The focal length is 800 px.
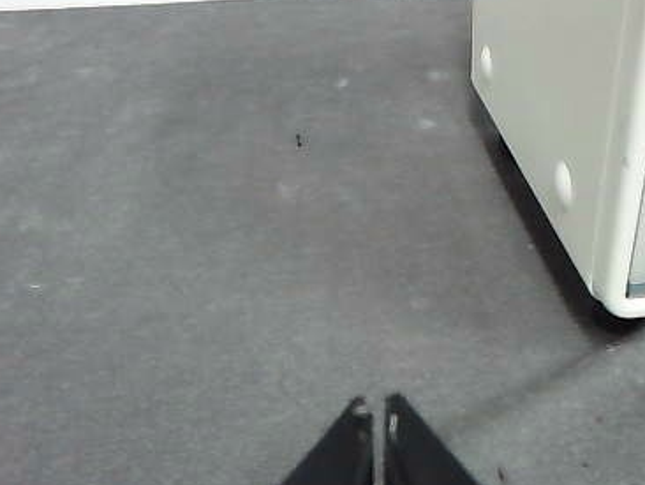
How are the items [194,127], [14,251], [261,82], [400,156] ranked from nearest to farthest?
[14,251], [400,156], [194,127], [261,82]

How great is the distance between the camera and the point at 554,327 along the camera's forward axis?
31.4cm

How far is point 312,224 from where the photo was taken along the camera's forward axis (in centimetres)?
39.2

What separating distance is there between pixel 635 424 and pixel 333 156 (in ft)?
0.773

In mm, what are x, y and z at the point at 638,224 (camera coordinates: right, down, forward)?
(103, -6, 254)

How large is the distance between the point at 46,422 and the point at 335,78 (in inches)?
12.71

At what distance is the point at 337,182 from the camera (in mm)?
426

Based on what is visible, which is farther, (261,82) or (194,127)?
(261,82)

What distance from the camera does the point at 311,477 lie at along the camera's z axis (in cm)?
9.3

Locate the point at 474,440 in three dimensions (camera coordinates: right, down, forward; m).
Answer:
(0.052, 0.067, 0.271)

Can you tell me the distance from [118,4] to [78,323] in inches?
17.73

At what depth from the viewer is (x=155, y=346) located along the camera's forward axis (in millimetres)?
327

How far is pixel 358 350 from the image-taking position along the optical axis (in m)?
0.314

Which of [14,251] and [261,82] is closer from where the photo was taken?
[14,251]

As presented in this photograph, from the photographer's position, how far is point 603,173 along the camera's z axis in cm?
25.6

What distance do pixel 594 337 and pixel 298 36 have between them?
1.275ft

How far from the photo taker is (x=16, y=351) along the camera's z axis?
33.2 centimetres

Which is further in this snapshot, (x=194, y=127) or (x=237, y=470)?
(x=194, y=127)

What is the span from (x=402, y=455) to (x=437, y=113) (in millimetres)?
408

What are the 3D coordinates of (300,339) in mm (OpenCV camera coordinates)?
(-9, 39, 322)

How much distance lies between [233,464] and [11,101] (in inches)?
14.53

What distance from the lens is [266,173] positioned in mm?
439

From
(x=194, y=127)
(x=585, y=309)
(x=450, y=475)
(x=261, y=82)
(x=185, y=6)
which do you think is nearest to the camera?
(x=450, y=475)
